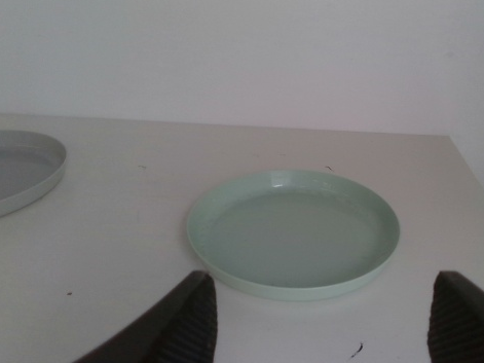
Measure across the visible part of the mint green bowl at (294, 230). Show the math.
Actual size ≈ 18.0 cm
Opposite edges: (188, 236), (398, 236)
Size in pixels = 398 - 188 = 210 px
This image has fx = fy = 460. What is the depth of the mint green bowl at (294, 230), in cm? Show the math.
Distance from the camera = focal length * actual size / size in pixels = 460 * 18.0 / 210 = 39.4 cm
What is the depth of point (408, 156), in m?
0.591
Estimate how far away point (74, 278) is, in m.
0.362
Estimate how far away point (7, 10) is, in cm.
58.3
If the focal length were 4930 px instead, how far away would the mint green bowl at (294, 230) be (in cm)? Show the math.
Distance from the camera = focal length * actual size / size in pixels = 4930 * 18.0 / 210 = 422.6 cm
